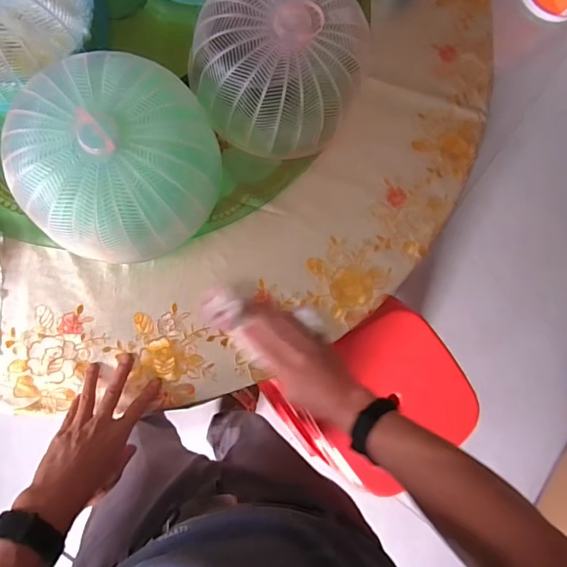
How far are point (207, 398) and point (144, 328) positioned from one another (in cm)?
12.6

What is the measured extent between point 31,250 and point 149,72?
0.290 m

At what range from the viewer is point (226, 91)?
0.513 m

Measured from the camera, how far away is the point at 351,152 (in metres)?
0.624

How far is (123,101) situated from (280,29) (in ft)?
0.659

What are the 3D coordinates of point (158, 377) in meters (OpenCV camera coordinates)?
(-0.167, 0.123, 0.584)

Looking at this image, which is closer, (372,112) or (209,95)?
(209,95)

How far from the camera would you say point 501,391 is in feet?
5.179

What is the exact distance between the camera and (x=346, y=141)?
2.029 ft

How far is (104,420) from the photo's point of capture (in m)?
0.515

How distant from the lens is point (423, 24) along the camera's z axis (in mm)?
682

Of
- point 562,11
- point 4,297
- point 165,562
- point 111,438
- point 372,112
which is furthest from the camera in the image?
point 562,11

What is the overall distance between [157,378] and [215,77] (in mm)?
394

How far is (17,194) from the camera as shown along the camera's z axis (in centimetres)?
45.1

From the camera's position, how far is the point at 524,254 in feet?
5.310

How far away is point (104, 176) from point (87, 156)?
0.085 ft

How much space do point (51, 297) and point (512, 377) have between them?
1.536m

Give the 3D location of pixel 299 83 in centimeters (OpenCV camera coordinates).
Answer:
(1.9, -24.0, 50.0)

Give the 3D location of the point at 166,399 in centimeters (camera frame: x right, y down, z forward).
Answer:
(-15.6, 15.1, 58.5)

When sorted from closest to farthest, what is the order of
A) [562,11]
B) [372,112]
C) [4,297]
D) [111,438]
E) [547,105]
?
1. [111,438]
2. [4,297]
3. [372,112]
4. [562,11]
5. [547,105]

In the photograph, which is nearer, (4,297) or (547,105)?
(4,297)

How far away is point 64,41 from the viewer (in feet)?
1.680

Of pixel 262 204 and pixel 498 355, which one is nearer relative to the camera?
pixel 262 204
